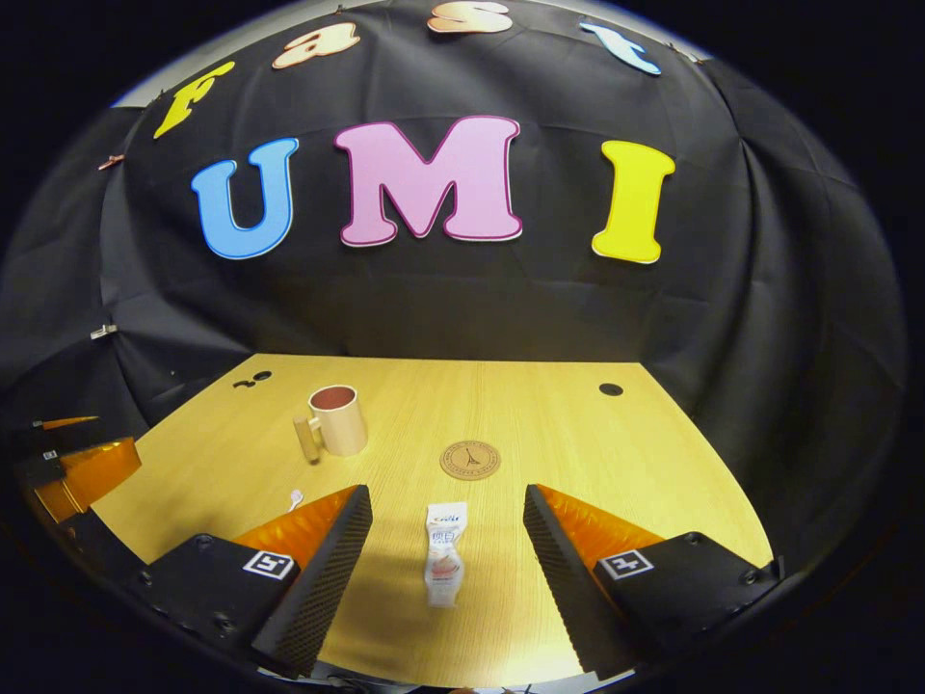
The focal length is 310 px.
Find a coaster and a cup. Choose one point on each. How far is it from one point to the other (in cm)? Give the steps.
Coaster: pixel (468, 459), depth ≈ 42.3 cm
Cup: pixel (353, 435), depth ≈ 42.8 cm
Offset in the image plane ≈ 17.2 cm
Depth offset = 42.8 - 42.3 = 0.5 cm
Straight-line distance = sqrt(offset in the image plane^2 + depth offset^2) = sqrt(17.2^2 + 0.5^2) = 17.2 cm
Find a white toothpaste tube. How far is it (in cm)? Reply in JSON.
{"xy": [447, 560], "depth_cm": 18.9}
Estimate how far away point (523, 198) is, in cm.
50.4
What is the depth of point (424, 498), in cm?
35.5
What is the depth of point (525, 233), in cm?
54.6
